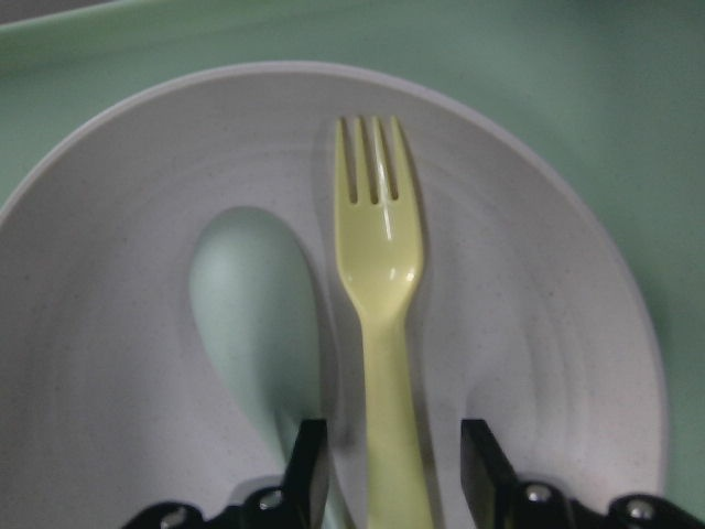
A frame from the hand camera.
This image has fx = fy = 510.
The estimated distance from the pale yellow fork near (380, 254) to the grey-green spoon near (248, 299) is 40 millimetres.
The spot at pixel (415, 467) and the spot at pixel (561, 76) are 124 millimetres apart.
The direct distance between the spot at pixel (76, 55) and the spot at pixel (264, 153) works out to 71 millimetres.
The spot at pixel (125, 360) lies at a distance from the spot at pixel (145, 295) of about 22 millimetres.
